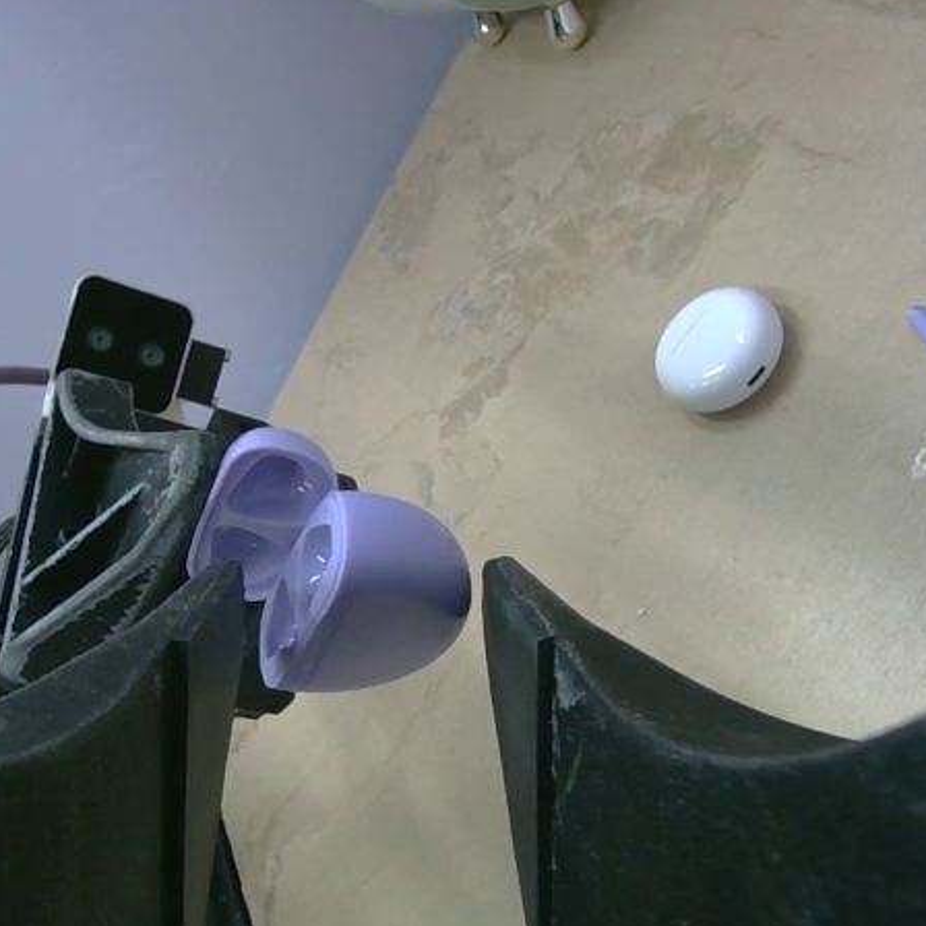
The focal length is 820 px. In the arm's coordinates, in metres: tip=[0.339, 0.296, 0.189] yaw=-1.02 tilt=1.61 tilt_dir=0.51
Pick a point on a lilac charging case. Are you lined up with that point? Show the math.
Lilac charging case: at (358, 577)
Going straight down, the gripper lands at: (362, 572)
Gap right in the image ~ 0.012 m
Gap up in the image ~ -0.012 m
Image right, in the arm's axes = (cos(yaw), sin(yaw)) = (cos(-1.02), sin(-1.02)) = (0.523, -0.852)
Image up, in the arm's axes = (-sin(yaw), cos(yaw)) = (0.852, 0.523)
Move = gap right * image right + gap up * image up = 0.012 * (0.523, -0.852) + (-0.012) * (0.852, 0.523) = (-0.004, -0.017) m
Goal = tip + move = (0.339, 0.296) + (-0.004, -0.017) = (0.335, 0.279) m
Length of the move = sqrt((-0.004)**2 + (-0.017)**2) = 0.017 m
Lined up (within 0.02 m)? 0.017 < 0.02, so yes
